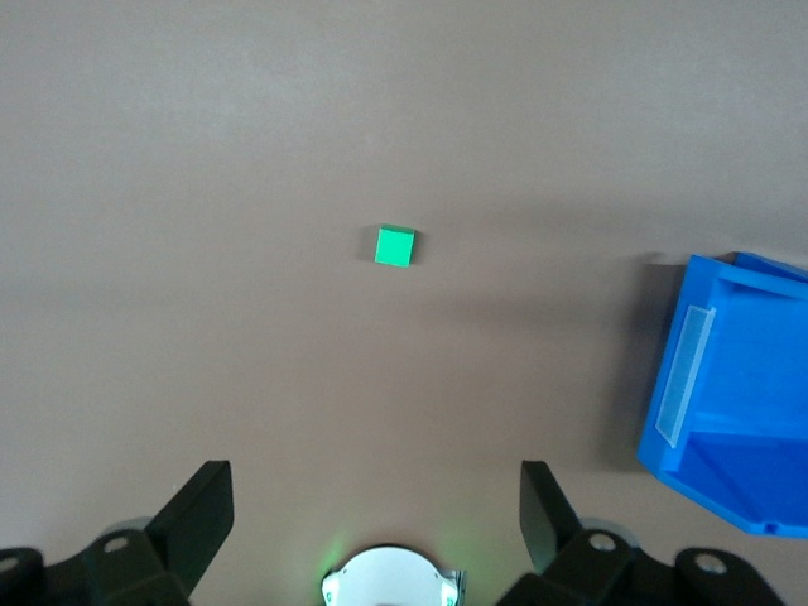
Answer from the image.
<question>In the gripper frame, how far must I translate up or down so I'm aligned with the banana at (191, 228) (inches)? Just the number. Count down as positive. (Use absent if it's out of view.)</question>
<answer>absent</answer>
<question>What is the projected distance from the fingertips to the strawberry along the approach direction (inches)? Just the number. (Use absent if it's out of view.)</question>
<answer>absent</answer>
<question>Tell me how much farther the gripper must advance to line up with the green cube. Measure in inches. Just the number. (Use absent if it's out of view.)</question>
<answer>13.7</answer>
